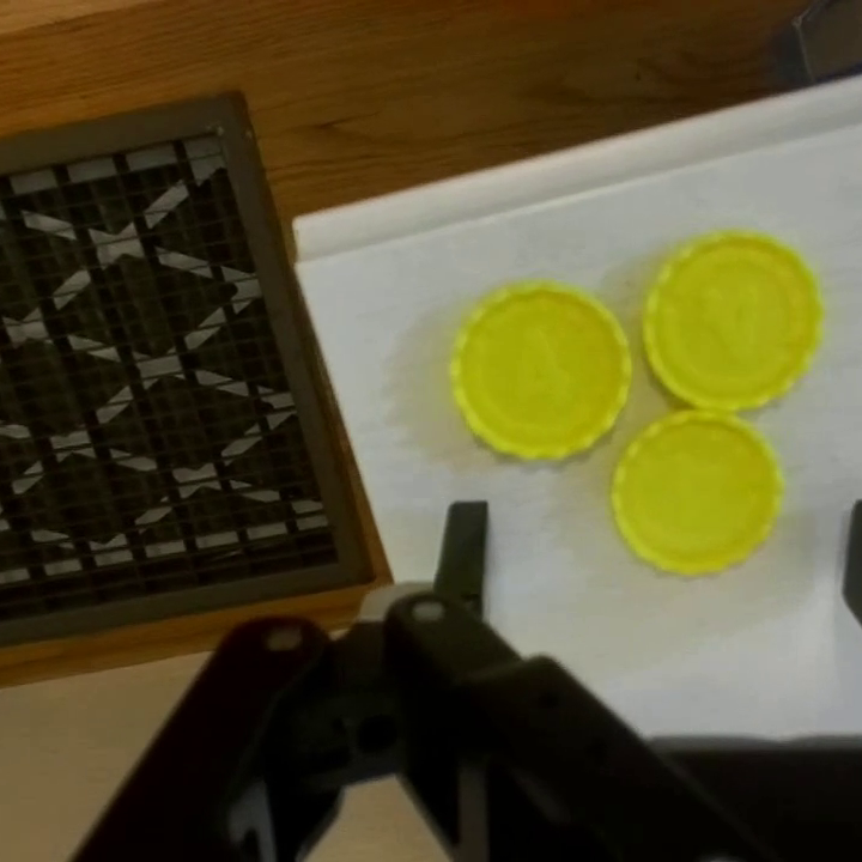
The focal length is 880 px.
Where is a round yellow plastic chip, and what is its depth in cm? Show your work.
Location: (542, 351)
Edges: (450, 369), (631, 369)
Apparent span = 631 - 450 = 181 px
Actual span ~ 3.2 cm
Distance = focal length * actual span / apparent span = 880 * 3.2 / 181 = 15.6 cm
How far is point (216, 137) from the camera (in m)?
0.751
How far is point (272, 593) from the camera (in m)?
0.893
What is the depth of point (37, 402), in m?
0.843
